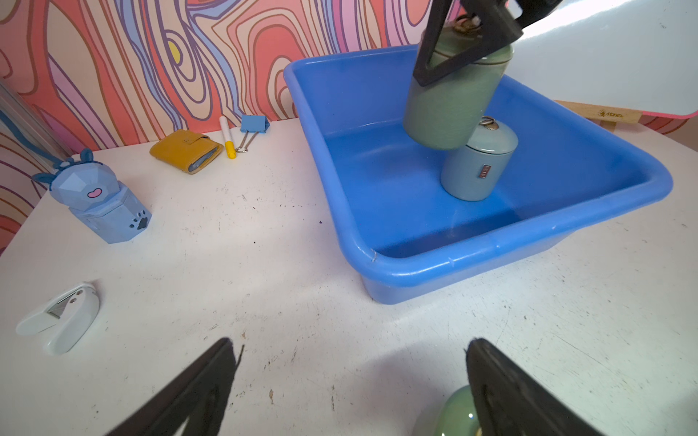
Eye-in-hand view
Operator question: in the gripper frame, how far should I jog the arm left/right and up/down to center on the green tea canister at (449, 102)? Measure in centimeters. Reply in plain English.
In the end effector's frame, pointing the fingers straight at the green tea canister at (449, 102) calls for a shift of 9.5 cm right and 7.2 cm up.

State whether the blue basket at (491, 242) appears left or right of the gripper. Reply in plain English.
For alignment with the blue basket at (491, 242), the direction of travel is right.

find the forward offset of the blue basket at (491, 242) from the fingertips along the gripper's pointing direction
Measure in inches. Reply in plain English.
The fingertips would draw level with the blue basket at (491, 242) after a forward move of 3.2 in.

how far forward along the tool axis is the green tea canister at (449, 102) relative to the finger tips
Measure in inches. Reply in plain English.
The green tea canister at (449, 102) lies ahead of the gripper tips, along the gripper axis, by 7.5 in.

